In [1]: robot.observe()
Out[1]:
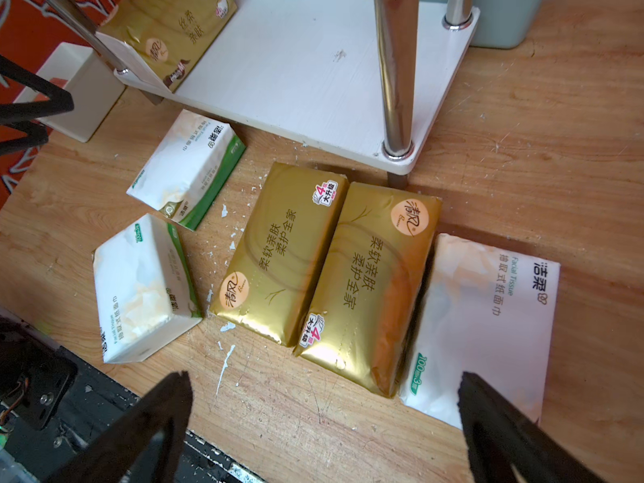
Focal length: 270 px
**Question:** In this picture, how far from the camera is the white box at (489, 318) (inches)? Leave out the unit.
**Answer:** 8.0

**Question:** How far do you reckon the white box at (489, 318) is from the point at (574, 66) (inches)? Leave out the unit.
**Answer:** 12.5

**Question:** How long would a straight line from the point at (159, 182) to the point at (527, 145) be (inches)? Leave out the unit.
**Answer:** 17.2

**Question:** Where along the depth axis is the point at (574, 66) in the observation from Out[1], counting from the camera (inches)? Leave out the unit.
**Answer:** 12.1

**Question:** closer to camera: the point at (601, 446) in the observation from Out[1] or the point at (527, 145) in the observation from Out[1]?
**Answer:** point at (601, 446) in the observation from Out[1]

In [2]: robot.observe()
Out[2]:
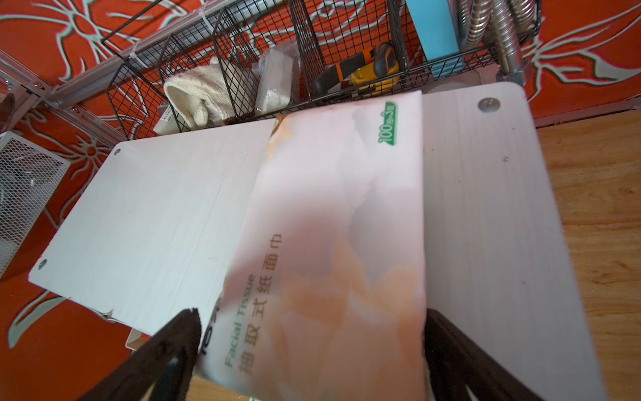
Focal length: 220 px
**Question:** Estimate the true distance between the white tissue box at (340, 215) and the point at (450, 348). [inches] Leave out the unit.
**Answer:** 2.3

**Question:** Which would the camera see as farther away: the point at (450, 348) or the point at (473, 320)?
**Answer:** point at (473, 320)

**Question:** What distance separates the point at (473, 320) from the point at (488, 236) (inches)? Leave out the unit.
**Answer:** 1.6

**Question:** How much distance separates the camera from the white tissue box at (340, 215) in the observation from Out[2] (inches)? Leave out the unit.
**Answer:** 3.8

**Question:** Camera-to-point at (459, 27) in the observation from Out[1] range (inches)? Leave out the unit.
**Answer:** 11.1

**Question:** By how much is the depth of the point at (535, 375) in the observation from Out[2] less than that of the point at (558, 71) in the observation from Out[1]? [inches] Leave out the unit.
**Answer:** 8.6

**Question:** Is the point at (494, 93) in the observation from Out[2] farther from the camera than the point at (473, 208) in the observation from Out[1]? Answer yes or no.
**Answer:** No

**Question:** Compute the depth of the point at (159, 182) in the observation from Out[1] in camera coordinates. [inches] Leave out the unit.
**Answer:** 13.6

